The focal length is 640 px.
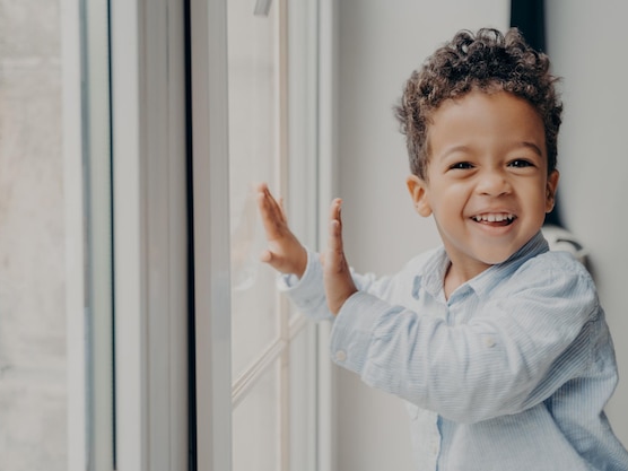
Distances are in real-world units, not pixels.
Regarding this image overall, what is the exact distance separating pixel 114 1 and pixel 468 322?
1.85 feet

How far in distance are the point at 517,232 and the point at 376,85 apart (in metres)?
0.91

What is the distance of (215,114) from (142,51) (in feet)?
0.33

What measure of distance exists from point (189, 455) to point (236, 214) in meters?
0.43

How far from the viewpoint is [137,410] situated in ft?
1.97

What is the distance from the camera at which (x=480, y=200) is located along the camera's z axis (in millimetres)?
735

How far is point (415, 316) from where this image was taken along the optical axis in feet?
2.60

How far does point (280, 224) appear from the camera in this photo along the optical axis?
0.95 metres

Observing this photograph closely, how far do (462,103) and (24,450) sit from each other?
0.57 metres

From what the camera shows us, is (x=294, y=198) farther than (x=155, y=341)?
Yes

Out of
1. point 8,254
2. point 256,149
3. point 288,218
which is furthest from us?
point 288,218

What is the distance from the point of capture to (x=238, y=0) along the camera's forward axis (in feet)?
3.20

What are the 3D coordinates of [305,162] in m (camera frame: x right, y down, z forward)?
(-0.02, -0.17, 1.49)

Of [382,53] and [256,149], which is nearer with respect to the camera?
[256,149]

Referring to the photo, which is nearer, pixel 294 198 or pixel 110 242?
pixel 110 242

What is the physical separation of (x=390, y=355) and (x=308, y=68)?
2.97 ft

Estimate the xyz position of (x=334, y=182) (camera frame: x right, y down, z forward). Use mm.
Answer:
(50, -128, 1556)

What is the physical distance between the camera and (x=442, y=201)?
0.77 m

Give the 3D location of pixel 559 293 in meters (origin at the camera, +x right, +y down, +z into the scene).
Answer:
(0.29, 0.07, 0.76)

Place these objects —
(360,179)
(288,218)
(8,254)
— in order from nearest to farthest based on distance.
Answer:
1. (8,254)
2. (288,218)
3. (360,179)

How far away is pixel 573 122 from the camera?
1.57 metres

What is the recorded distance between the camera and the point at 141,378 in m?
0.60

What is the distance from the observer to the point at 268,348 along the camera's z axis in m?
1.19
